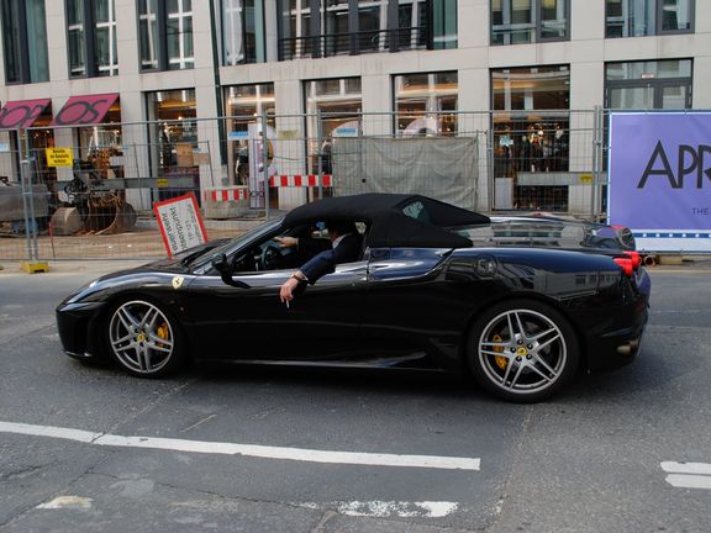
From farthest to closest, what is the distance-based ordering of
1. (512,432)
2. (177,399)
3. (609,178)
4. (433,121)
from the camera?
(433,121), (609,178), (177,399), (512,432)

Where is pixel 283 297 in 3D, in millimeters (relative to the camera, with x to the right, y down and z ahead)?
(-500, 218, 5193)

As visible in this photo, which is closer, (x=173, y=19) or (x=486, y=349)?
(x=486, y=349)

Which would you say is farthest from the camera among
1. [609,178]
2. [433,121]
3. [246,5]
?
[246,5]

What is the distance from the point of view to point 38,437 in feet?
15.5

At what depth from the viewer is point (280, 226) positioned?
5.42 m

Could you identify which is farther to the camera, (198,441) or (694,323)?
(694,323)

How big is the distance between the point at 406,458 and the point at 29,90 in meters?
25.2

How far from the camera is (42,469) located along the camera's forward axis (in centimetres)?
424

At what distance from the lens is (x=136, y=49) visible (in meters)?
23.9

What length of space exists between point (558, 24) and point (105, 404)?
675 inches

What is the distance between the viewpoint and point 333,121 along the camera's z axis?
13880 millimetres

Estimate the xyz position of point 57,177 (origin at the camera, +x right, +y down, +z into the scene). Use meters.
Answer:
(-6.05, -1.82, 15.27)

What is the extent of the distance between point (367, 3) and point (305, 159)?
1008 cm

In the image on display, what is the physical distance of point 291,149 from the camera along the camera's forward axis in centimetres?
1293

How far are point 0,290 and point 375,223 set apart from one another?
7.20 m

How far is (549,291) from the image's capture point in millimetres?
4765

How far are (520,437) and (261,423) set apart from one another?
5.37 ft

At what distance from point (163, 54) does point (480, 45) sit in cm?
1017

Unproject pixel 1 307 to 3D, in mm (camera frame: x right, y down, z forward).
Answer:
(-4232, 495, 9011)

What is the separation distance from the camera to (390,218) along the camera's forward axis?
17.0 feet

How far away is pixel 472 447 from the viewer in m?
4.33
